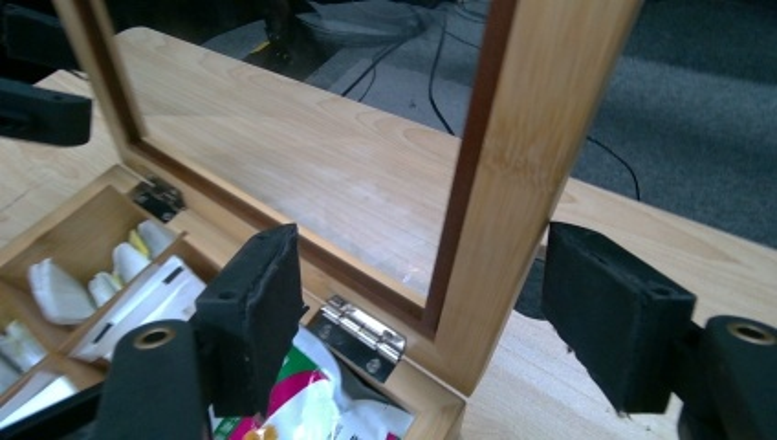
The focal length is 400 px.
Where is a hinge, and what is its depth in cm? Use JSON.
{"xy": [352, 332], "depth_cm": 15.7}
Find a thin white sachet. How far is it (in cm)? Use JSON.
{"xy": [61, 294], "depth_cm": 20.2}
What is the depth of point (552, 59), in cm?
6.3
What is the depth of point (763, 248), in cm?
23.2
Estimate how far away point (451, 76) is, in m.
1.405
